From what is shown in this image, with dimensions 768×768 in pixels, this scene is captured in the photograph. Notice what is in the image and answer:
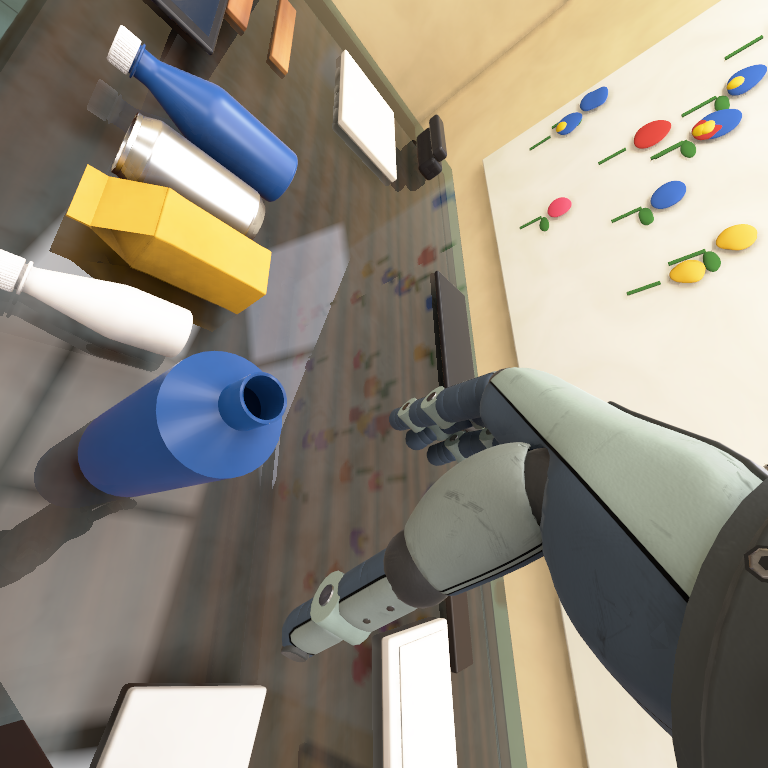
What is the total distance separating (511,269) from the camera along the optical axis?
1.82m

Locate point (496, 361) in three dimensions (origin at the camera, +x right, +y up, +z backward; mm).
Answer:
(557, 111, -1782)

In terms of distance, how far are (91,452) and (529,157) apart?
234.2 cm

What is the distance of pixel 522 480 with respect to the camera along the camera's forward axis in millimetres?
74

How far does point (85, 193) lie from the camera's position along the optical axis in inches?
10.85

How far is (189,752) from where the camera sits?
25.3 centimetres

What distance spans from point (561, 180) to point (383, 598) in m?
2.17

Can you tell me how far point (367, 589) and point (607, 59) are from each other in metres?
2.73

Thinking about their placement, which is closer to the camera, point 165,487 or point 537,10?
point 165,487

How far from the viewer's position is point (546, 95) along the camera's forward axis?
2.05m

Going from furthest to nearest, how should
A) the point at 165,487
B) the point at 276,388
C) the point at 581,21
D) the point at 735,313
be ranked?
the point at 581,21
the point at 735,313
the point at 165,487
the point at 276,388

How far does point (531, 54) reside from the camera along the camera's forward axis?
221.9 centimetres

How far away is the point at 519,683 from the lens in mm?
1345

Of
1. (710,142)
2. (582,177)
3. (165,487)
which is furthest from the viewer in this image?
(582,177)

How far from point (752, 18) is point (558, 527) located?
8.089ft

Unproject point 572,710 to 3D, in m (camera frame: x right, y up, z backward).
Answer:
(0.642, -1.112, -1.226)

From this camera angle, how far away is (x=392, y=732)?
1.266ft

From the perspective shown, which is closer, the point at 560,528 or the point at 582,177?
the point at 560,528

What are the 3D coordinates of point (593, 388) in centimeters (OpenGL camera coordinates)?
(82.7, -1.8, -142.0)

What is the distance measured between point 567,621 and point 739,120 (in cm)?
194.3

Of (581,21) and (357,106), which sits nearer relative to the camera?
(357,106)

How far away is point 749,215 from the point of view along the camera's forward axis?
4.121ft

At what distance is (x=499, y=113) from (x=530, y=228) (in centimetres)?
101.1
